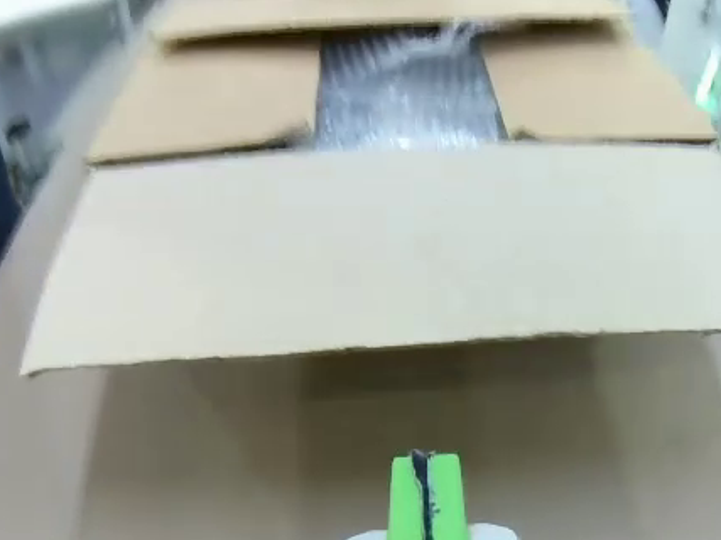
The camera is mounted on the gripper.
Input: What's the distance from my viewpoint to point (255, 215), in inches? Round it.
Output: Roughly 11 inches.
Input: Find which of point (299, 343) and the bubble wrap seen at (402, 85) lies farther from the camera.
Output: The bubble wrap seen at (402, 85) is further.
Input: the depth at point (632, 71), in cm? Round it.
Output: 36 centimeters or so.
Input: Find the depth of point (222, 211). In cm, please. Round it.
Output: Maybe 27 centimeters.
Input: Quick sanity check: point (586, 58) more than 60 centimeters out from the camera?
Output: no
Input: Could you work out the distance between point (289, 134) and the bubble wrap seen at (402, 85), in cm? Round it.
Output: Looks like 9 centimeters.
